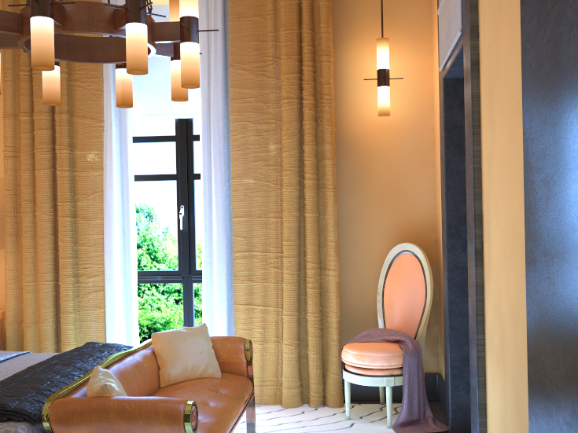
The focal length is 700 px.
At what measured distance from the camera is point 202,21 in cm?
506

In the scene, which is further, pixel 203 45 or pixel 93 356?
pixel 203 45

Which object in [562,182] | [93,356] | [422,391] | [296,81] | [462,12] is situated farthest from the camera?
[296,81]

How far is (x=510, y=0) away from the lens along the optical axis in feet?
8.05

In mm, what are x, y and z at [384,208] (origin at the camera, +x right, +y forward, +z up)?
(689, 5027, 57)

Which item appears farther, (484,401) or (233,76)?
(233,76)

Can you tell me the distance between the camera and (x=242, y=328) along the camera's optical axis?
4.99m

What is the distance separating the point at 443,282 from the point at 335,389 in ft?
3.72

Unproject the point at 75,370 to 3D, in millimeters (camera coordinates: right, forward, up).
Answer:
(-1062, 3507, -769)

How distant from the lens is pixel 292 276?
487cm

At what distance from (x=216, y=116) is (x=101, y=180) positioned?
96cm

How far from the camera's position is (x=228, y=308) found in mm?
5043

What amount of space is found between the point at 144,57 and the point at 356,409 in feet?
9.60

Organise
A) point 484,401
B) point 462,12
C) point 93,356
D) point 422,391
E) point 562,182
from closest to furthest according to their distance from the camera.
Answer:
point 562,182 → point 484,401 → point 462,12 → point 93,356 → point 422,391

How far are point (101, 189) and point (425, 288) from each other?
2412 millimetres

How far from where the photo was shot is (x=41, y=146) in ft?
16.6

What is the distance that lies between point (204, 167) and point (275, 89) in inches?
29.8

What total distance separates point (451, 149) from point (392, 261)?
3.45 feet

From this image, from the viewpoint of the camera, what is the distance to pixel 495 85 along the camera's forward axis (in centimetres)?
277

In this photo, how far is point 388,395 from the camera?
432cm

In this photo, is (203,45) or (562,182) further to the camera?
(203,45)

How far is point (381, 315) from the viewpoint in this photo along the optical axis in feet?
16.0

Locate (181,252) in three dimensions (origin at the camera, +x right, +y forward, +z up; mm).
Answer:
(-831, 5417, -280)
